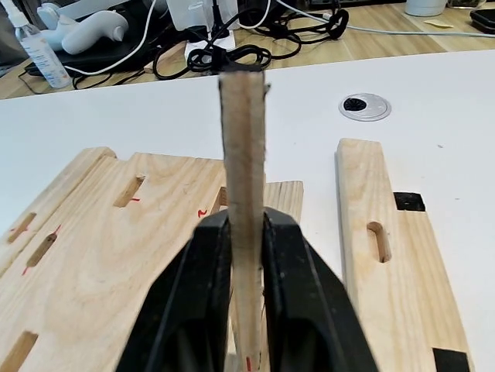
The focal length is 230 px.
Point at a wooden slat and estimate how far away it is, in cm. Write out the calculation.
Location: (382, 290)
Edge pixels: (345, 265), (406, 251)
Size in the image = √((406 - 345)² + (265 - 251)²) = 63 px
True size ≈ 3.9 cm
Depth = focal length × true size / size in the image = 230 × 3.9 / 63 = 14.2 cm
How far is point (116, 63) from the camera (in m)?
0.43
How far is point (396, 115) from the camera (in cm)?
26.9
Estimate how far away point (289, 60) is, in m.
0.41
